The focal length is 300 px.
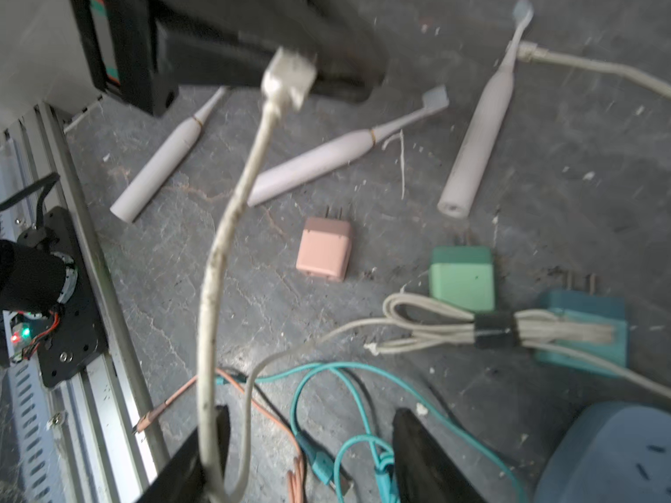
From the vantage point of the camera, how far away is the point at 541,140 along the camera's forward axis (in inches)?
10.61

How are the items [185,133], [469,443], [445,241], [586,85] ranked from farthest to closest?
[185,133] → [586,85] → [445,241] → [469,443]

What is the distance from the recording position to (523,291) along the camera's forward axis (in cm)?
23.6

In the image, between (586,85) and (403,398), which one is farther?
(586,85)

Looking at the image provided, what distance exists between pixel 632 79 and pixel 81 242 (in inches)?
22.37

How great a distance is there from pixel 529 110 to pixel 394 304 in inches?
8.22

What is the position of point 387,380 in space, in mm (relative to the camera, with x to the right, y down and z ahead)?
(39, 94, 232)

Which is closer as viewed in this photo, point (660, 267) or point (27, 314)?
point (660, 267)

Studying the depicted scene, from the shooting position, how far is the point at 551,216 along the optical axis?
249mm

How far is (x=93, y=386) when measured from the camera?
27.2 centimetres

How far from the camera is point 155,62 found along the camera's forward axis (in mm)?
99

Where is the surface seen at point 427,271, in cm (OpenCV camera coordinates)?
(7.6, 1.6, 25.2)

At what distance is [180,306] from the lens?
28.2 centimetres

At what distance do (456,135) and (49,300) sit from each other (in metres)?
0.433

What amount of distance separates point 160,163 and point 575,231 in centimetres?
39.8

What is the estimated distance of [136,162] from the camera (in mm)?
352

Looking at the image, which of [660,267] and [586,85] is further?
[586,85]

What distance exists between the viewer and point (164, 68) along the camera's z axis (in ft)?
0.328

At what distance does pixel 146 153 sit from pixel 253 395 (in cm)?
30.4

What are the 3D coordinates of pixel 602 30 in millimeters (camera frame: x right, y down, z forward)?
(243, -189, 291)

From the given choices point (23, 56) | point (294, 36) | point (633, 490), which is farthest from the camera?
point (23, 56)

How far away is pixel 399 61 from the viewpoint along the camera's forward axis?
32.3 cm

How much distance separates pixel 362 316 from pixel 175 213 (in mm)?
230
